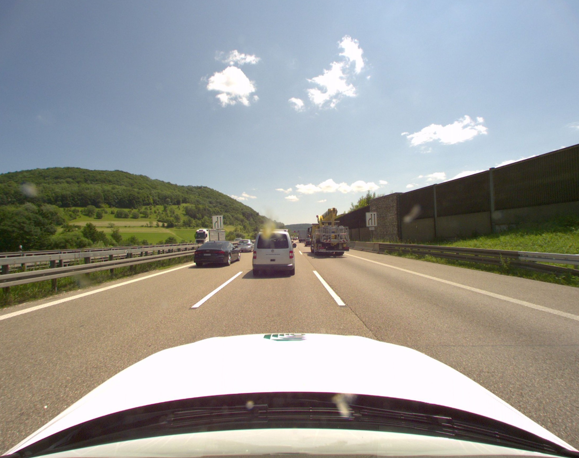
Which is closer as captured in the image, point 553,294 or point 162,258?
point 553,294

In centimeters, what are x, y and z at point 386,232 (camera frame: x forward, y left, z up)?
(2944, -1099, -38)

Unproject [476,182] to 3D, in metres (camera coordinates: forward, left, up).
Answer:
(18.91, -13.34, 3.25)

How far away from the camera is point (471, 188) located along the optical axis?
19.4m

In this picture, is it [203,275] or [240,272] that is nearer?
[203,275]

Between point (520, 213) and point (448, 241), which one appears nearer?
point (520, 213)

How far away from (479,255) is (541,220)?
17.7 ft

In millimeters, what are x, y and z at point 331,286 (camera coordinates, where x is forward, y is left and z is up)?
(7912, -1266, -1745)

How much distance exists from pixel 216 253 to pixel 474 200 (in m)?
18.5

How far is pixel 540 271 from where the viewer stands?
352 inches

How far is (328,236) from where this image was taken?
2174cm

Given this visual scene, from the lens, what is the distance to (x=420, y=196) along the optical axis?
2450 cm

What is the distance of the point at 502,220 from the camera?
56.3 ft

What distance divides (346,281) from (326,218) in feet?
44.4

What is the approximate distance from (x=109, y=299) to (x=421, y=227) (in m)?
24.9

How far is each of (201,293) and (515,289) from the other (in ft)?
28.2

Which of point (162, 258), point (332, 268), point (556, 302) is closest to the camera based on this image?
point (556, 302)

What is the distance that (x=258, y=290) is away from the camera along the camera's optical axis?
7261 mm

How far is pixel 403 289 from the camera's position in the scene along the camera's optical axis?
7206mm

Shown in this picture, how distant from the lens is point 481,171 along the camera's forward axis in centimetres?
1846

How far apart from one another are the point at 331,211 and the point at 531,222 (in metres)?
11.6

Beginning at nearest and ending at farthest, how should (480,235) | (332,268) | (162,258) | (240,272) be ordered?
(240,272), (332,268), (162,258), (480,235)

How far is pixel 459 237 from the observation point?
20.4m
